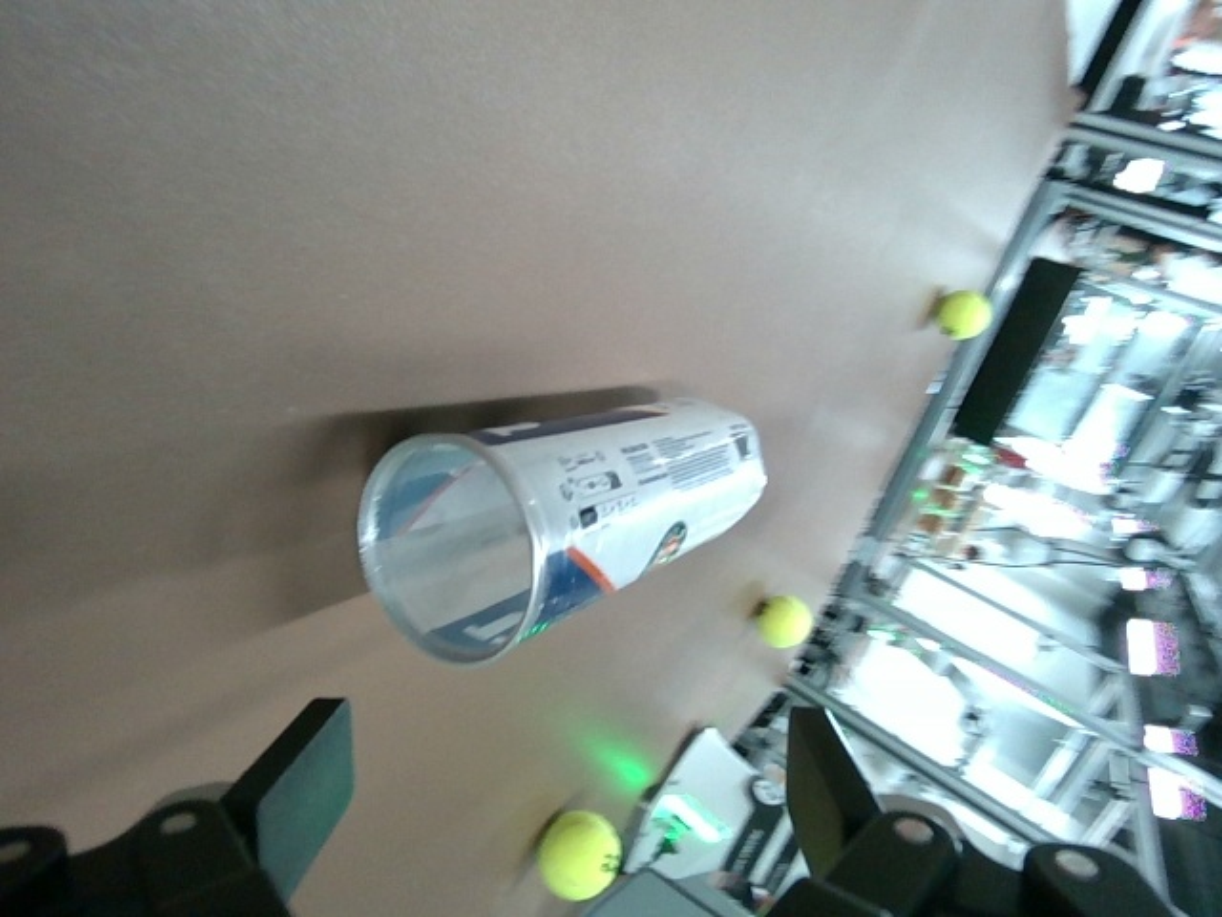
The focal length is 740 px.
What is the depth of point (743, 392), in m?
0.524
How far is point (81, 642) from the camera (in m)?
0.189
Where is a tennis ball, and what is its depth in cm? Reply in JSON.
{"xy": [579, 849], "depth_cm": 58.8}
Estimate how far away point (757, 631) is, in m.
1.035
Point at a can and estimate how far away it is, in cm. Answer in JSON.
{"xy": [447, 507], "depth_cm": 24.8}
